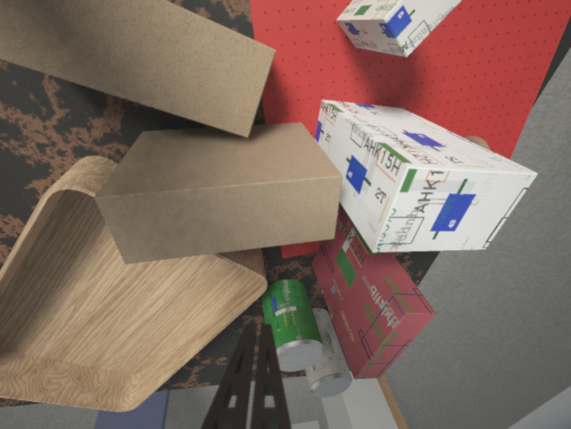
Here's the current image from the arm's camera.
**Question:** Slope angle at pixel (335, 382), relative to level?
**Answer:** 1°.

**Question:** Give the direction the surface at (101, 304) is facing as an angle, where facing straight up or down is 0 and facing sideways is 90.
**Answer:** 0°.

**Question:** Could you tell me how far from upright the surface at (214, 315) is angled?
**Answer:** 0°.

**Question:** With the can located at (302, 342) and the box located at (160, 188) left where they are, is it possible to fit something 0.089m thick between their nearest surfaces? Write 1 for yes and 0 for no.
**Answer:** 1

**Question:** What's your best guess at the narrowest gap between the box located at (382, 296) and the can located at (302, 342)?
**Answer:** 0.038m.

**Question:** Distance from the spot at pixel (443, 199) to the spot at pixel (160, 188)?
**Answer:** 0.182m.

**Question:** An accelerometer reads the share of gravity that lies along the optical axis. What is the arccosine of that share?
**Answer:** 36°.

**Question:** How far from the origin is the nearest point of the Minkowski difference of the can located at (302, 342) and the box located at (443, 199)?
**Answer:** 0.202m.

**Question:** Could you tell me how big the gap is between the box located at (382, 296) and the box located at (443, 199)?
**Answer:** 0.065m.

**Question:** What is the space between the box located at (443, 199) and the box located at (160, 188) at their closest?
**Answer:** 0.013m.

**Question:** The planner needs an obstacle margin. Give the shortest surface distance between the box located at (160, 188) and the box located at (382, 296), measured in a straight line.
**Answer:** 0.077m.

